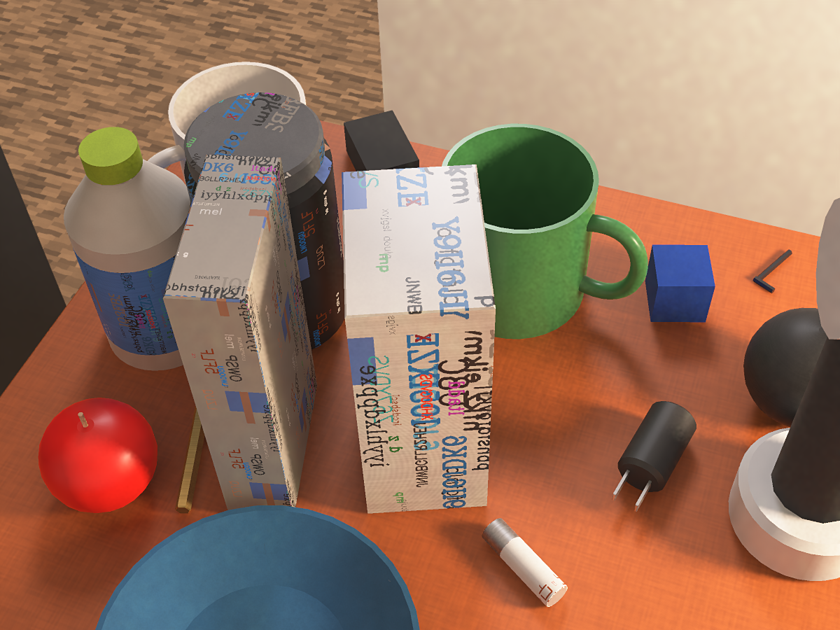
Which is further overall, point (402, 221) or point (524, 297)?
point (524, 297)

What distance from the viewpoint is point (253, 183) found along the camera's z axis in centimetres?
51.1

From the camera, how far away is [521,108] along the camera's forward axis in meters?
1.16

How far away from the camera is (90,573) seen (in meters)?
0.59

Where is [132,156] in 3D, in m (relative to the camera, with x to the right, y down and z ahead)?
(-0.146, -0.081, 0.577)

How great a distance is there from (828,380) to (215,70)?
1.409 feet

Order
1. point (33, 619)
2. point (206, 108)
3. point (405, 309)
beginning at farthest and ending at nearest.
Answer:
1. point (206, 108)
2. point (33, 619)
3. point (405, 309)

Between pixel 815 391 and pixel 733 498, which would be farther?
pixel 733 498

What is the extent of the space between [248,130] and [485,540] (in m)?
0.25

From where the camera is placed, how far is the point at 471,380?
1.701ft

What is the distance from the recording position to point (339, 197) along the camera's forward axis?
761mm

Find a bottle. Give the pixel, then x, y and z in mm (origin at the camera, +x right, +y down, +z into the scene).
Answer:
[128, 244], at (-152, -37, 592)

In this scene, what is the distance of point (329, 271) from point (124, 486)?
161 mm

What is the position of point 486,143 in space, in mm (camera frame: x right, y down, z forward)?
(39, -102, 669)

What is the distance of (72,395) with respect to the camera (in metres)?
0.66

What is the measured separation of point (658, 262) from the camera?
2.207ft

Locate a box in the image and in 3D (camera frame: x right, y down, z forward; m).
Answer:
(245,329), at (-0.074, 0.006, 0.481)

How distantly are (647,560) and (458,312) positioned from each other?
7.65 inches

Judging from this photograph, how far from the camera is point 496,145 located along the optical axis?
0.67 m
